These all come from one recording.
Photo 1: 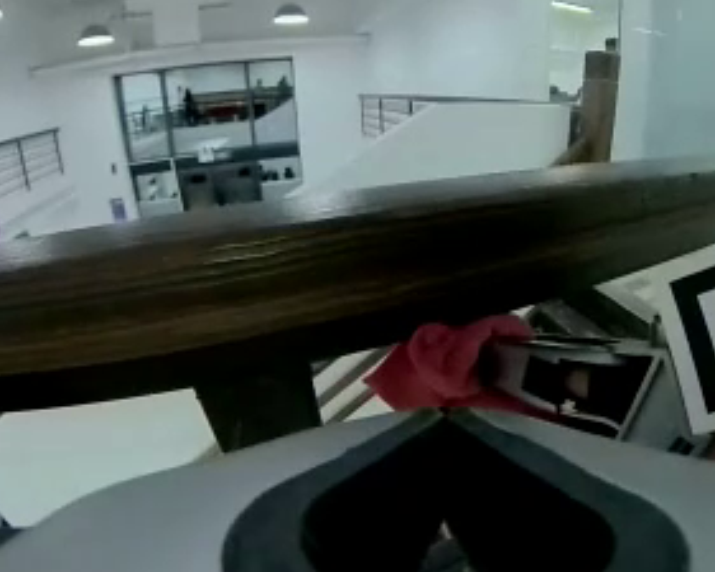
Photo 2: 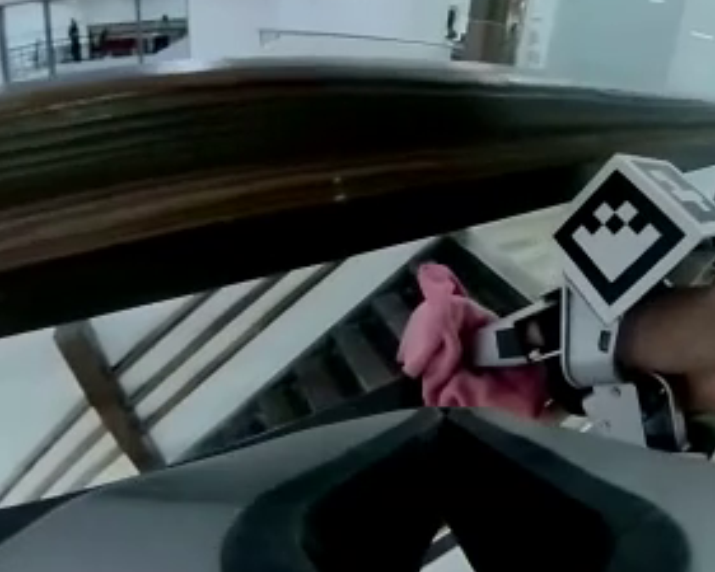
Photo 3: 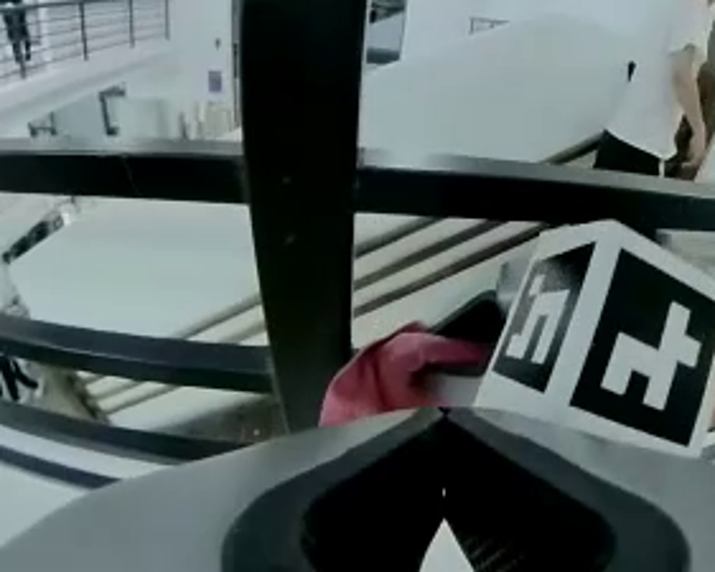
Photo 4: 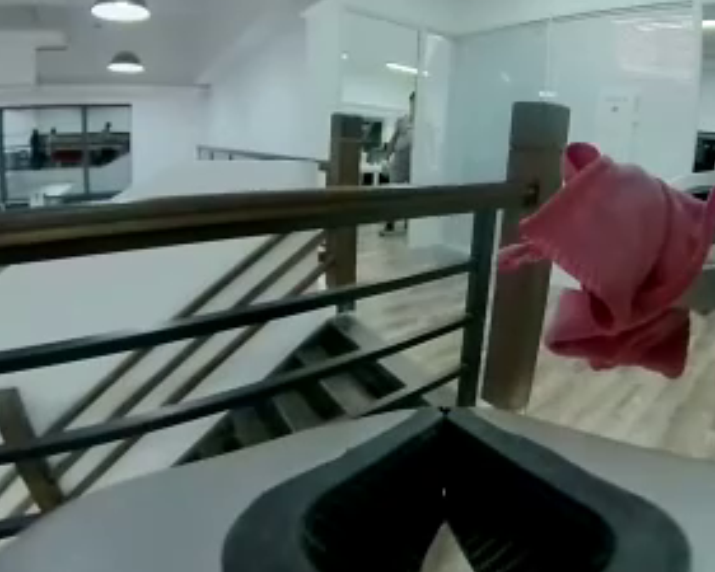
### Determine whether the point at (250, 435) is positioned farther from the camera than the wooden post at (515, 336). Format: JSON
{"result": true}

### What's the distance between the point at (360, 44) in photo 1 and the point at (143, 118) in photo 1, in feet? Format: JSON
{"result_ft": 15}

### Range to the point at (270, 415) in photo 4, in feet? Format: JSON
{"result_ft": 8}

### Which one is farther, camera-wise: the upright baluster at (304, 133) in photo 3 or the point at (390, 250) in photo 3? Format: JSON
{"result": "point at (390, 250) in photo 3"}

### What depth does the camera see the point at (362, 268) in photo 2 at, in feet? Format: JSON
{"result_ft": 7}

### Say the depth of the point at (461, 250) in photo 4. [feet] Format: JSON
{"result_ft": 14}

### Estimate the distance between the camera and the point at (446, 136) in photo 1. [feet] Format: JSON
{"result_ft": 6}

